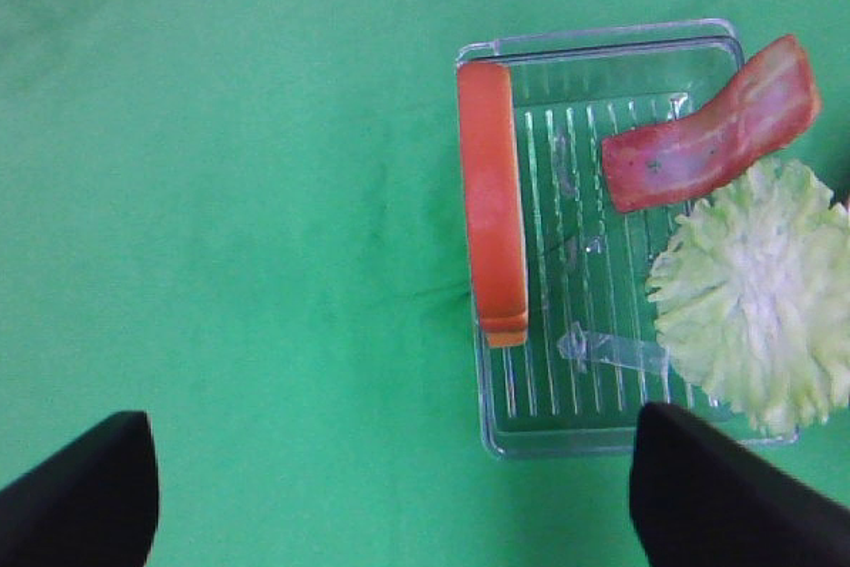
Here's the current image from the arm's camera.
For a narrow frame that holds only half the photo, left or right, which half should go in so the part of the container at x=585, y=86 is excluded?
Left.

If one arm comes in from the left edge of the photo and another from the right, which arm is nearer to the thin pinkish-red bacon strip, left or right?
Right.

